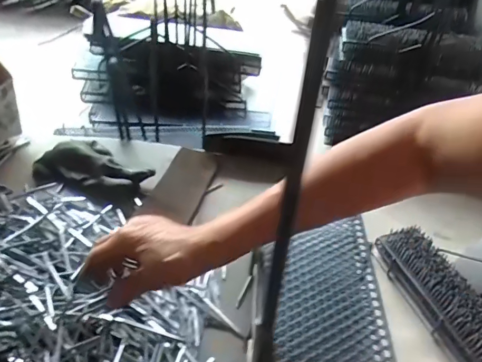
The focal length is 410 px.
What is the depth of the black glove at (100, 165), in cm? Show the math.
Opposite edges: (43, 153), (151, 177)
Real size ≈ 18.8 cm
Size in pixels = √((151 − 43)² + (177 − 153)²) = 111 px
Distance = focal length × real size ÷ size in pixels = 410 × 18.8 ÷ 111 = 69.4 cm
